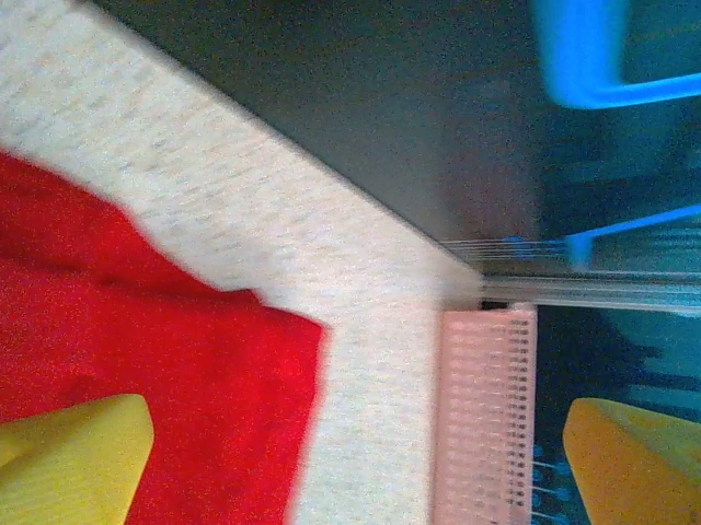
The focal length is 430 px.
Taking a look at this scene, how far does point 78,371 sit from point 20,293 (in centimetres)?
2.8

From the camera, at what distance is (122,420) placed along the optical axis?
0.084 m

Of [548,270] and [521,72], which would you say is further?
[548,270]

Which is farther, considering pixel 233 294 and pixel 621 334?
pixel 621 334

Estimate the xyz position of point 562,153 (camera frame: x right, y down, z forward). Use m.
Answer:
(0.118, -0.060, 0.235)

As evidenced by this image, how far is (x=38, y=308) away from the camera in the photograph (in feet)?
0.376

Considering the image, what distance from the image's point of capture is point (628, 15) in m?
0.135

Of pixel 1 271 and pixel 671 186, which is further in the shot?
pixel 671 186

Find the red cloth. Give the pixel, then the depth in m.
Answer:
(163, 360), 0.147 m

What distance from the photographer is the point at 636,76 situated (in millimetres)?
164

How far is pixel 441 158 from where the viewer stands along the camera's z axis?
0.252m

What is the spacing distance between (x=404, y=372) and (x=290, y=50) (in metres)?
0.316

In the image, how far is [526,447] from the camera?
441 mm

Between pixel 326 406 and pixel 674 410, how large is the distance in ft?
1.872

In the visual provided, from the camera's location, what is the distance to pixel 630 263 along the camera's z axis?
50.3 cm

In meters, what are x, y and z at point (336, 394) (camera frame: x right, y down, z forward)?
(-0.010, 0.092, 0.297)

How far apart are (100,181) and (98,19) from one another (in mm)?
57

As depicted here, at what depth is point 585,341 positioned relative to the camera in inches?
25.81
